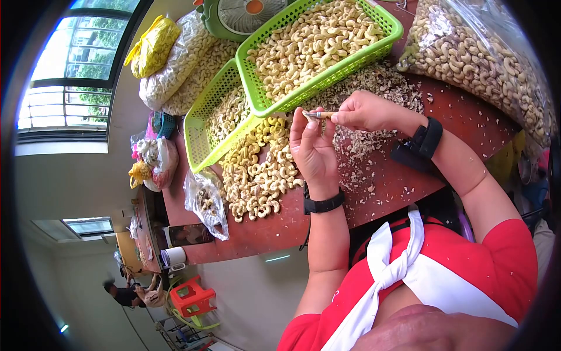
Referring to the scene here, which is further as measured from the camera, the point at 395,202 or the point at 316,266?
the point at 316,266

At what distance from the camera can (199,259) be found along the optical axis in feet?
2.284

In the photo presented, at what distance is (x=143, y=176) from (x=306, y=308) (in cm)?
86.2

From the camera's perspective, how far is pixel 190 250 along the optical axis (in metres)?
0.739

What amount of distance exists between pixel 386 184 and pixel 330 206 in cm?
11.7

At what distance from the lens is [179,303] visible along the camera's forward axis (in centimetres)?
128.9

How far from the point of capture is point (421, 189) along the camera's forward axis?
0.260 meters

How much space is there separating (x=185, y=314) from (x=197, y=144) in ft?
6.881

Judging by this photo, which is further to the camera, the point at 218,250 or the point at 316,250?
the point at 218,250

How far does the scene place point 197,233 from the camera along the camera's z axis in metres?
0.572

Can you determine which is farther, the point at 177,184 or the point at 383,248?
the point at 177,184

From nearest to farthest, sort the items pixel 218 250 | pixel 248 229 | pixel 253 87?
1. pixel 253 87
2. pixel 248 229
3. pixel 218 250

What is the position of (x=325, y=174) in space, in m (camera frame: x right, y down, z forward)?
(0.057, -0.003, 0.281)

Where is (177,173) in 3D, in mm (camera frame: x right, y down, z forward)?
(-553, -12, 774)

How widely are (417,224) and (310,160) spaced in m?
0.195

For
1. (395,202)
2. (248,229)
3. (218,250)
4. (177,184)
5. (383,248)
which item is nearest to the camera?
(383,248)

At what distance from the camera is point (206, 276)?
1724 millimetres

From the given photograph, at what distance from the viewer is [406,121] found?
0.193 m

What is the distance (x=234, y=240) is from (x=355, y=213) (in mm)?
392

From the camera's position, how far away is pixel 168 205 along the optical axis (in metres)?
0.869

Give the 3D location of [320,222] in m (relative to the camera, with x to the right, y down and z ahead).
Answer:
(0.055, 0.080, 0.305)

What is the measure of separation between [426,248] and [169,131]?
1.071 metres

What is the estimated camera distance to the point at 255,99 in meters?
0.367
